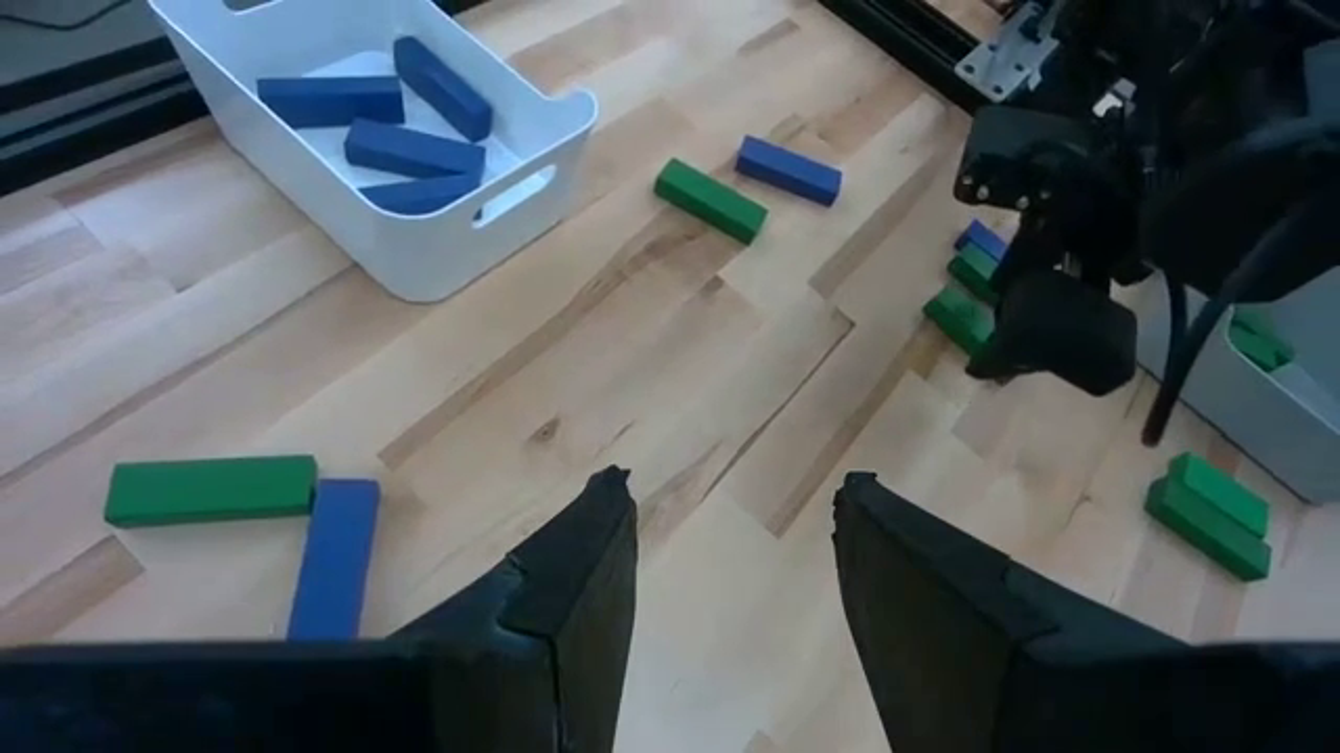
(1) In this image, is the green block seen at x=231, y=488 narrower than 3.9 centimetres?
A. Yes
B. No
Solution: A
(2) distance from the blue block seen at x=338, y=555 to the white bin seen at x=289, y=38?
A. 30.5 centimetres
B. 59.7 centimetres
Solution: A
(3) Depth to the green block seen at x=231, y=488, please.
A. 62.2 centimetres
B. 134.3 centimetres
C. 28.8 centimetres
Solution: C
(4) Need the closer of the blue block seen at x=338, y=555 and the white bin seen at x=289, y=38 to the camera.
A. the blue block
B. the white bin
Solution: A
